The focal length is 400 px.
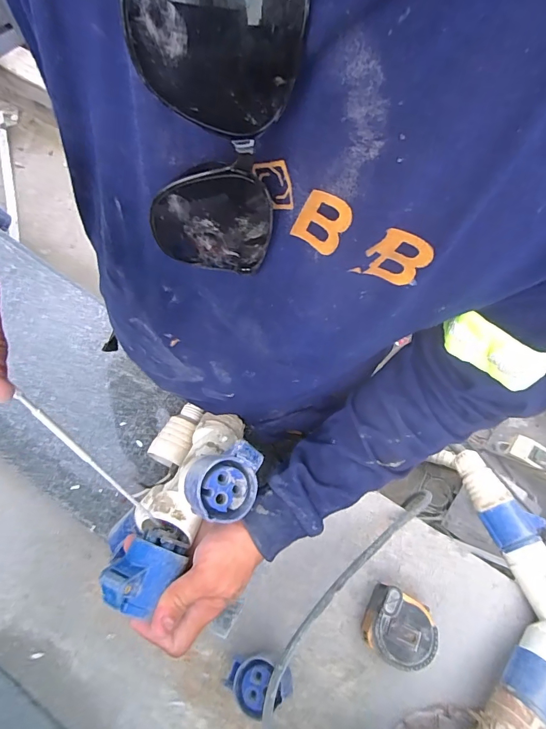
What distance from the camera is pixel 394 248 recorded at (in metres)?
0.18

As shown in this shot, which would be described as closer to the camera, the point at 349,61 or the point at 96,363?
the point at 349,61

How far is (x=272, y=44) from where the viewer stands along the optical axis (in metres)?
0.13

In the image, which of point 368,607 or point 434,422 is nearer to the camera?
point 434,422

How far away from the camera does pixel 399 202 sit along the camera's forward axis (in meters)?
0.16

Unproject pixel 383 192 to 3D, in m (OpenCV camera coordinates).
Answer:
(0.044, -0.069, 0.160)

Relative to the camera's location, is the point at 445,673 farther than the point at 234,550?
Yes

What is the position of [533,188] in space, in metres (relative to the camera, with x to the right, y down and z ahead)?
(0.098, -0.066, 0.151)

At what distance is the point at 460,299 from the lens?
0.22 metres

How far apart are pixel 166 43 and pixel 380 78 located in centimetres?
7.0

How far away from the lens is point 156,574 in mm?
310

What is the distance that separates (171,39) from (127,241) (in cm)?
15.0

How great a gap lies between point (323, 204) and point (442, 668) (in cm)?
50.2

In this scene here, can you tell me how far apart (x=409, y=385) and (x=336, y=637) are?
30.4cm

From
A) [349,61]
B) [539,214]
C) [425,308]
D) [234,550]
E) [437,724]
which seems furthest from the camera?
[437,724]

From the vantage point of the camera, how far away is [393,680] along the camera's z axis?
434 mm

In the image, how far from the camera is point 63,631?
431 mm

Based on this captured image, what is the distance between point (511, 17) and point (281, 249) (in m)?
0.12

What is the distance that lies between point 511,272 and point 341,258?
8.4 cm

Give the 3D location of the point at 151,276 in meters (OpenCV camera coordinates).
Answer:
(-0.079, -0.057, 0.261)

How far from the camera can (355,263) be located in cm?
19.3

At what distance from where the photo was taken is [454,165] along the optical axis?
0.15 meters

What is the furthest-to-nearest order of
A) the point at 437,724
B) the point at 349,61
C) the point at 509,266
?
the point at 437,724, the point at 509,266, the point at 349,61
